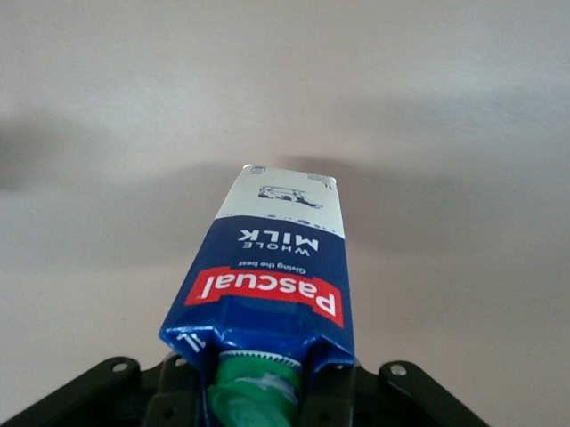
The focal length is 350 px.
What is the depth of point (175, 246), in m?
0.387
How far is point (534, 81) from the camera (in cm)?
33.4
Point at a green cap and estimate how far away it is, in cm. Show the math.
Location: (254, 390)
Edges: (207, 389), (299, 389)
Span in pixels = 299 - 207 = 92 px
Actual span ≈ 2.9 cm
Distance from the camera = focal length × actual span / span in pixels = 350 × 2.9 / 92 = 11.0 cm
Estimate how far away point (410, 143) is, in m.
0.352
